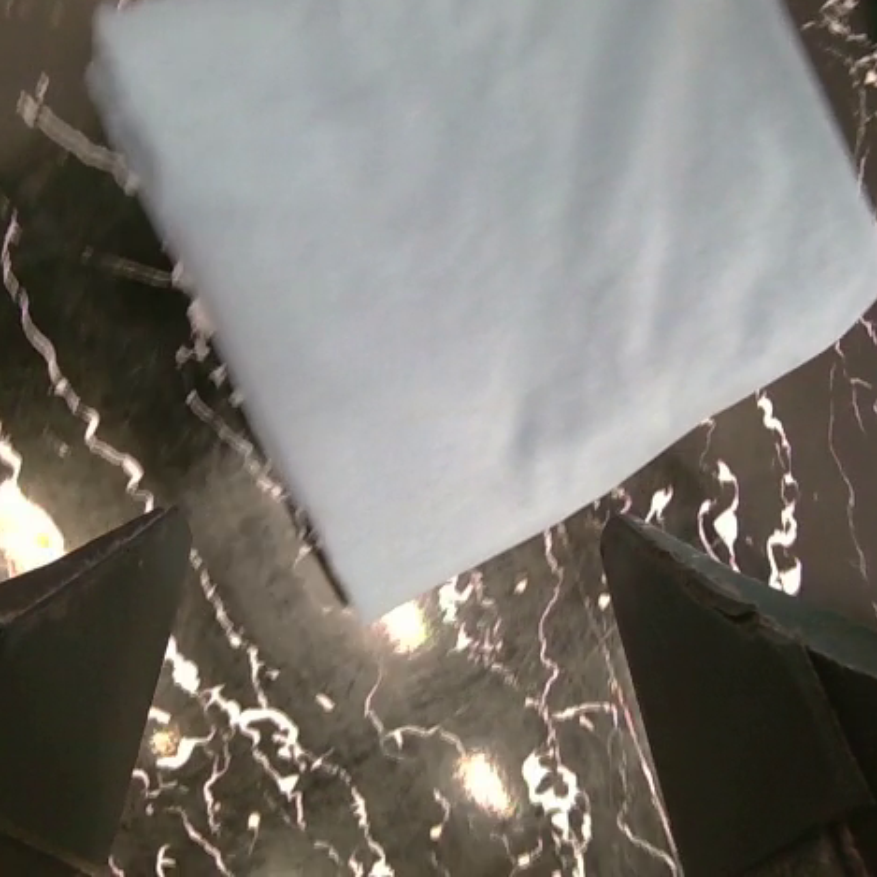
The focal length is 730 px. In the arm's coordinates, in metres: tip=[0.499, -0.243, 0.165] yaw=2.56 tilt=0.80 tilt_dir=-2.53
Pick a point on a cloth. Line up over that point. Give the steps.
Cloth: at (498, 230)
Going straight down, the gripper lands at: (278, 448)
Offset right in the image ≈ 0.083 m
Offset up in the image ≈ 0.079 m
Image right, in the arm's axes = (cos(yaw), sin(yaw)) = (cos(2.56), sin(2.56)) = (-0.836, 0.549)
Image up, in the arm's axes = (-sin(yaw), cos(yaw)) = (-0.549, -0.836)
Move = offset right × image right + offset up × image up = 0.083 × (-0.836, 0.549) + 0.079 × (-0.549, -0.836) = (-0.113, -0.020) m
Goal = tip + move = (0.499, -0.243) + (-0.113, -0.020) = (0.386, -0.263) m
Distance to move = √((-0.113)² + (-0.020)²) = 0.115 m
Lined up before the move (within 0.02 m)? 0.115 ≥ 0.02, so no
